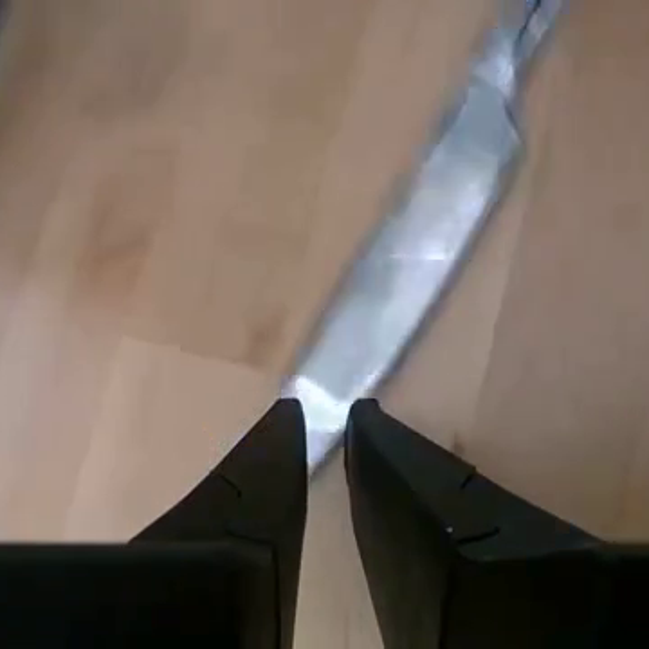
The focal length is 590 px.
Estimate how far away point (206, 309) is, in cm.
15.3
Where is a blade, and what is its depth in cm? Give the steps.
Pixel: (413, 271)
Opposite edges: (389, 209), (468, 255)
Size in the image = √((468 - 389)² + (255 - 209)²) = 91 px
Physical size ≈ 2.2 cm
Depth = focal length · physical size / size in the image = 590 · 2.2 / 91 = 14.3 cm
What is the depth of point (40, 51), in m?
0.212
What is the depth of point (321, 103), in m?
0.152
